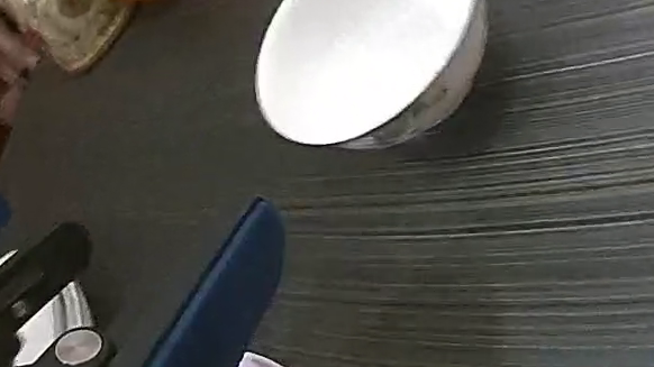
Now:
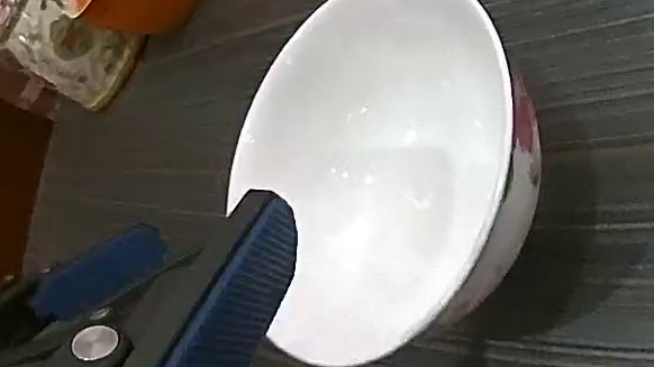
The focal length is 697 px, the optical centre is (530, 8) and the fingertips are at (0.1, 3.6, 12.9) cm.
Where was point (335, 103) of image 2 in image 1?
[337, 33]
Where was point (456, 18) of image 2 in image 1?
out of view
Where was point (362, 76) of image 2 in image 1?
[363, 10]
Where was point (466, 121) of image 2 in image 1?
[442, 60]
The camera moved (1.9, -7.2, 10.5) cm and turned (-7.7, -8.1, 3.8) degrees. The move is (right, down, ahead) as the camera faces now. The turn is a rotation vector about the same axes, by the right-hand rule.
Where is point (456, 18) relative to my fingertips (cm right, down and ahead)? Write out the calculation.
Match in image 1: out of view, so can't triangulate
Depth by eye ≈ 18.7 cm
Right of the camera = (x - centre x) × depth / focal length = (456 - 530) × 18.7 / 697 = -2.0 cm
Down from the camera = (y - centre y) × depth / focal length = (18 - 8) × 18.7 / 697 = 0.3 cm
From the fingertips = (right, down, depth) - fingertips = (-2.0, 0.3, 18.7) - (0.1, 3.6, 12.9) = (-2.1, -3.3, 5.8) cm
Between the fingers? no
